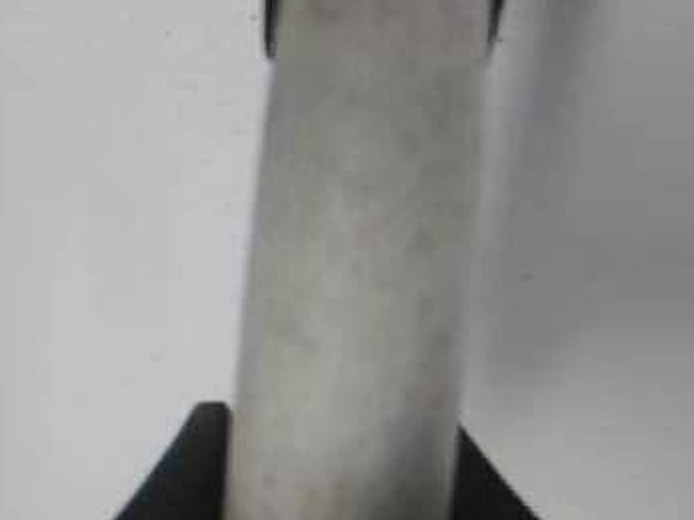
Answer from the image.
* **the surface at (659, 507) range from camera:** 24.4 cm
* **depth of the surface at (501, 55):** 20.1 cm
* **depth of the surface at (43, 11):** 20.2 cm
